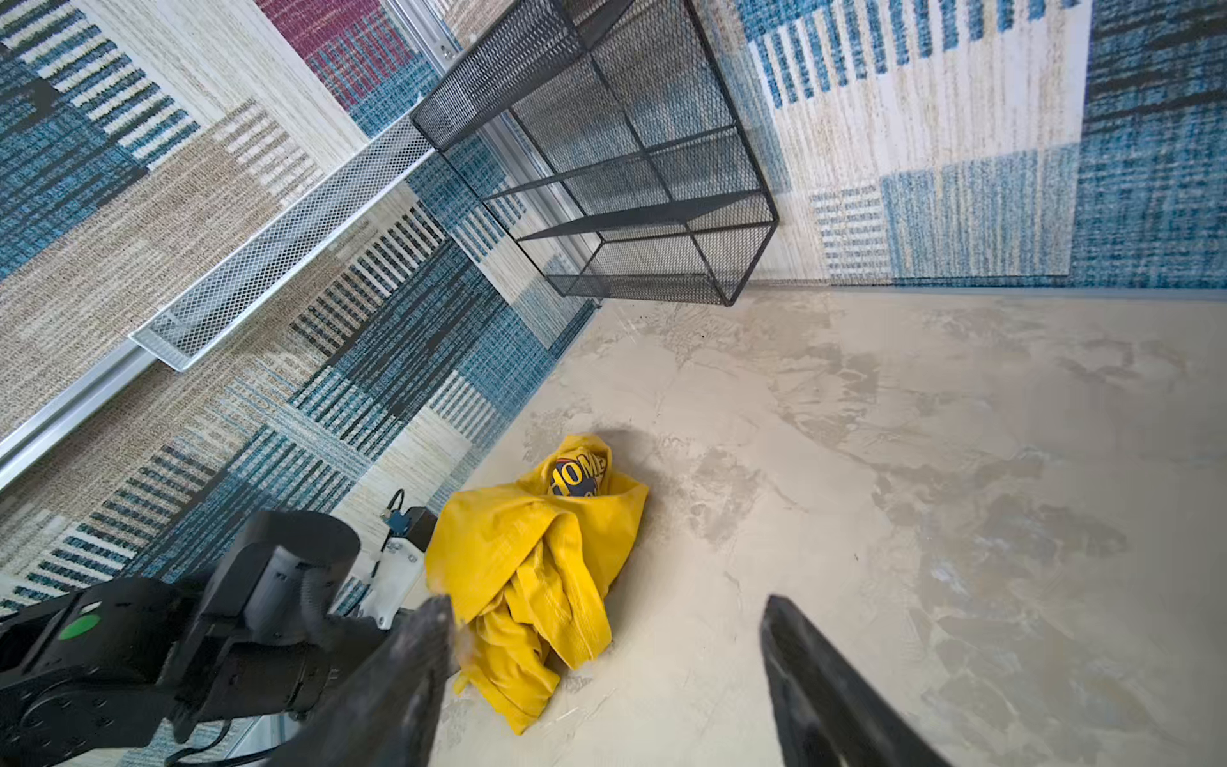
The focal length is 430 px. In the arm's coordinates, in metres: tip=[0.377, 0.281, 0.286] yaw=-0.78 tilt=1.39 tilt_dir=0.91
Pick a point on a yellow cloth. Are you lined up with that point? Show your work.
Yellow cloth: at (526, 555)
Where the gripper would land, going straight down: below the picture
Gap right in the picture ≈ -0.158 m
Gap up in the picture ≈ 0.135 m
Picture right, in the arm's axes = (cos(yaw), sin(yaw)) = (cos(-0.78), sin(-0.78)) = (0.711, -0.703)
Picture up, in the arm's axes = (-sin(yaw), cos(yaw)) = (0.703, 0.711)
Move = gap right * picture right + gap up * picture up = -0.158 * (0.711, -0.703) + 0.135 * (0.703, 0.711) = (-0.017, 0.207) m
Goal = tip + move = (0.377, 0.281) + (-0.017, 0.207) = (0.360, 0.488) m
Distance to move = sqrt((-0.017)^2 + 0.207^2) = 0.208 m
Lined up (within 0.02 m)? 0.208 >= 0.02, so no
